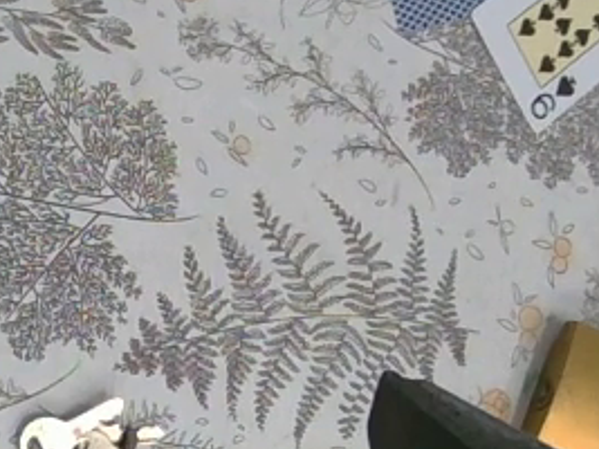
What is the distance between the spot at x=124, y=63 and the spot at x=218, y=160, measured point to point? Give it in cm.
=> 5.2 centimetres
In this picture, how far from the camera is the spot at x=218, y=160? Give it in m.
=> 0.377 metres
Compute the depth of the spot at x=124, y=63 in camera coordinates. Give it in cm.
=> 35.9 centimetres
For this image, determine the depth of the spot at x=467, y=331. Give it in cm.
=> 43.0 centimetres
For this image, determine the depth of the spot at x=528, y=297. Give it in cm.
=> 44.7 centimetres
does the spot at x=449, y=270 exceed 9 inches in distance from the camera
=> Yes
